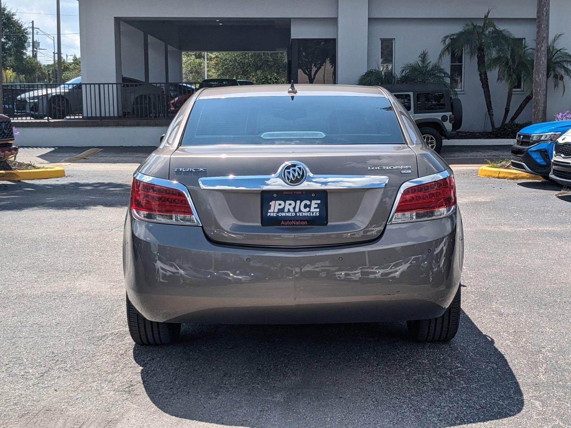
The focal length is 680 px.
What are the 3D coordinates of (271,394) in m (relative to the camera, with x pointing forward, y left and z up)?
(3.42, 0.07, -0.91)

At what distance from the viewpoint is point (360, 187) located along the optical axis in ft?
10.9

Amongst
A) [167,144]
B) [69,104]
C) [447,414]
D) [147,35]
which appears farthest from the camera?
[147,35]

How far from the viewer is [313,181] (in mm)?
3320

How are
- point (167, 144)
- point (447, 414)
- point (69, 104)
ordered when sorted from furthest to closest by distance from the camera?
1. point (69, 104)
2. point (167, 144)
3. point (447, 414)

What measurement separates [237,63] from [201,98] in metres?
55.9

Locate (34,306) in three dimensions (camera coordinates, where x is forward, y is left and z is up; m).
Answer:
(4.90, 1.80, -0.67)

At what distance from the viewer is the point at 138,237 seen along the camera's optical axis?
11.3ft

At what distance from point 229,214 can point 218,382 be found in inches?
36.2

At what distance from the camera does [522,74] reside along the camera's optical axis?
20297 millimetres

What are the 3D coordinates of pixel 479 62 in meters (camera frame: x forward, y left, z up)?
(20.98, -5.98, 4.68)

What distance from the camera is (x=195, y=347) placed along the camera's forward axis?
4.11 m

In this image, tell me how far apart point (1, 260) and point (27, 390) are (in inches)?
127

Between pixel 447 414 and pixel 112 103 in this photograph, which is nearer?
pixel 447 414

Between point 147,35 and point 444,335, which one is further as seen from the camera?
point 147,35

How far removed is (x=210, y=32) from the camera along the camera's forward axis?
96.9 ft

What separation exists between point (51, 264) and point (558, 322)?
169 inches

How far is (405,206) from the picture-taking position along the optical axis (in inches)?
133

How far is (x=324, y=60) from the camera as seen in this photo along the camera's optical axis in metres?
22.8

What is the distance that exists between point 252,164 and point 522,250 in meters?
4.25

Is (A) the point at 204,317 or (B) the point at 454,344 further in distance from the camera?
(B) the point at 454,344

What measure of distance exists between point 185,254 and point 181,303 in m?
0.26

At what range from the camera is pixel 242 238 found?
10.9 ft
